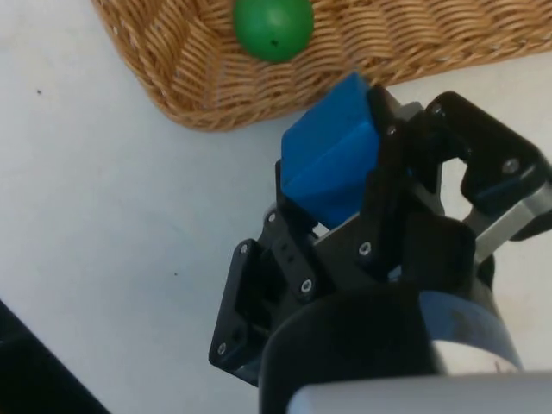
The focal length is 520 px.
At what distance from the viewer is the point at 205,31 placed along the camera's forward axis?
316 mm

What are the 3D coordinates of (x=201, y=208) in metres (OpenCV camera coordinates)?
(-0.061, -0.006, 0.419)

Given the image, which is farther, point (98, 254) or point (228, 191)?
point (98, 254)

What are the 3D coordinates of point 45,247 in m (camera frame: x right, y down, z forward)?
(-0.200, 0.027, 0.456)

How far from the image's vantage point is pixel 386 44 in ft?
0.934

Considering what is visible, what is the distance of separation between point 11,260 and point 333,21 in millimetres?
349

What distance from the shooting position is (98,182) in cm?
40.9

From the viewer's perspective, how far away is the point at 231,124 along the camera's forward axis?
30.4 centimetres

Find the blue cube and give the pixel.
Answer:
(330, 159)

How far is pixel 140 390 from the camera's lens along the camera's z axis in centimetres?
58.3

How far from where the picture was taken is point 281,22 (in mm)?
271

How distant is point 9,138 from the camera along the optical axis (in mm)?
389

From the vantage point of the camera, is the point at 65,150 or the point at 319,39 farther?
the point at 65,150

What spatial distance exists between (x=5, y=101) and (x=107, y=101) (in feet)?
0.237

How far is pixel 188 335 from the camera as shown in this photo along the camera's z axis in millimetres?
518

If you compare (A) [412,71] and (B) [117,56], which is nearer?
(A) [412,71]

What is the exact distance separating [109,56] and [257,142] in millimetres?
113

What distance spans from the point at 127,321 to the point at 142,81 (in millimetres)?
292

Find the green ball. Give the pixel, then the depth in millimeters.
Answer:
[274,26], 271 millimeters
